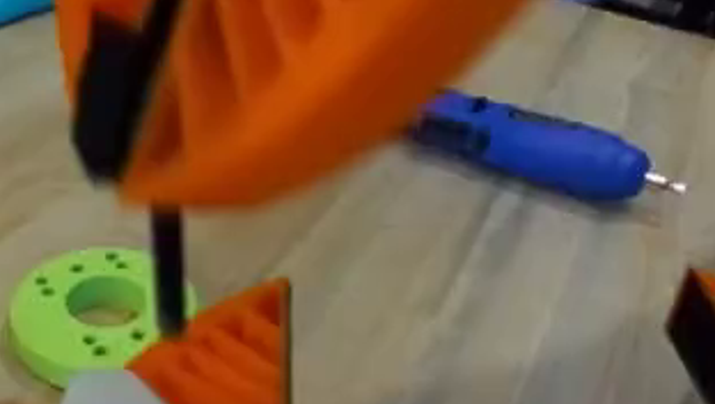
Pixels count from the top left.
Given the holder located at (x=46, y=322) and the spot at pixel (x=26, y=184), return the one farther from the camera.
=> The spot at pixel (x=26, y=184)
Given the spot at pixel (x=436, y=161) and the spot at pixel (x=596, y=400), return the one farther from the camera.
=> The spot at pixel (x=436, y=161)
Given the spot at pixel (x=544, y=164) and the spot at pixel (x=292, y=276), return the one farther from the camera.
=> The spot at pixel (x=544, y=164)
Quick one: depth of the spot at pixel (x=457, y=386)?
=> 16.0 in
How far into the scene is the spot at pixel (x=35, y=230), counting from the camera?
=> 17.8 in
Determine the distance from the spot at pixel (x=436, y=161) to the spot at pixel (x=35, y=230).
=> 10.9 in
